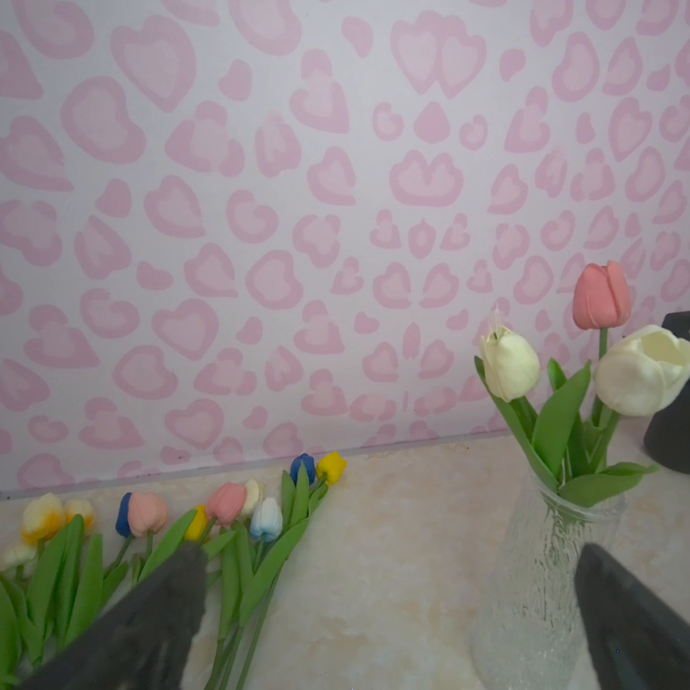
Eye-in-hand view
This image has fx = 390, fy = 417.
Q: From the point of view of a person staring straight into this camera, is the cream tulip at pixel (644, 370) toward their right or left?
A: left
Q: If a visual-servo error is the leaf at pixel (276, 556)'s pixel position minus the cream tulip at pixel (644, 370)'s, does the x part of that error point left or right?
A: left
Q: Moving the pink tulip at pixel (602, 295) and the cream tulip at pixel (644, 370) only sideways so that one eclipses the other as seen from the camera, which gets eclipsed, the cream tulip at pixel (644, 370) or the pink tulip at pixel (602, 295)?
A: the pink tulip
